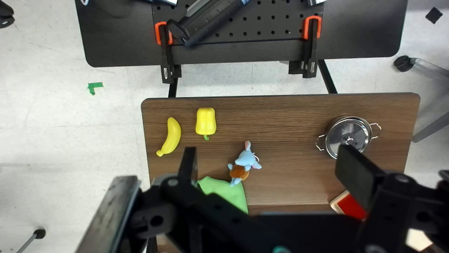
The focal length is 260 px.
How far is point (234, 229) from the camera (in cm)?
8.3
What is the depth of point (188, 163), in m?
0.13
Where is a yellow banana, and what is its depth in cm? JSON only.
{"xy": [173, 135], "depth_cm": 57.1}
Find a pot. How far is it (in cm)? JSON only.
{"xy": [348, 130], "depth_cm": 55.6}
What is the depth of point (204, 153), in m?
0.62
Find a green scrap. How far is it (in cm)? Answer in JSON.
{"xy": [94, 84], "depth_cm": 125.5}
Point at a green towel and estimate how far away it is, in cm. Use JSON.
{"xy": [212, 185], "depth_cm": 61.9}
